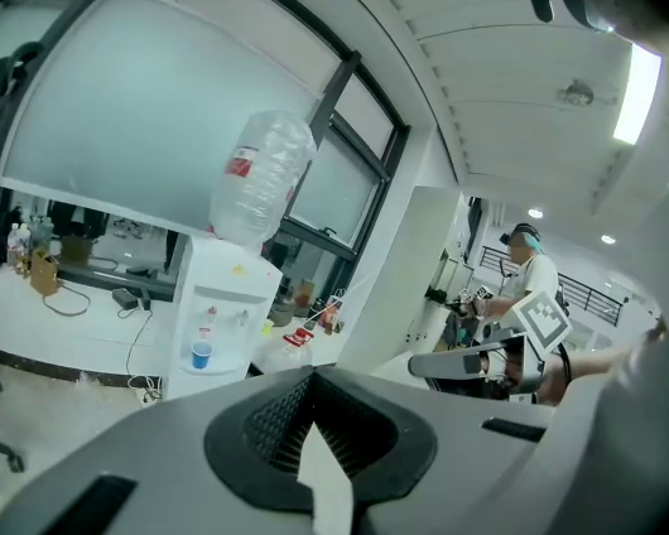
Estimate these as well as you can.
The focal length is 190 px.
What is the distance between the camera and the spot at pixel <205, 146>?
about 31.6 inches
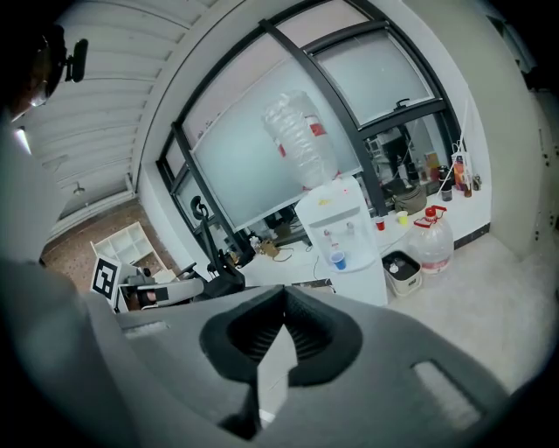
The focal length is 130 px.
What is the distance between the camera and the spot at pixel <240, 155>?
about 50.2 inches
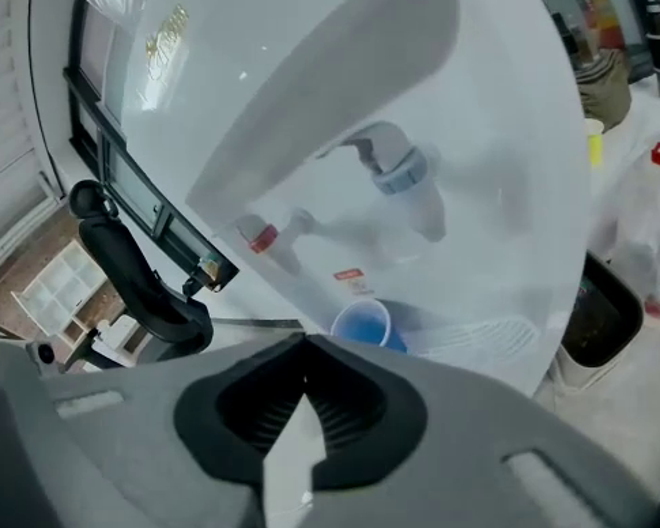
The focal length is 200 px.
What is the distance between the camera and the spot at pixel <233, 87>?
about 3.0 inches
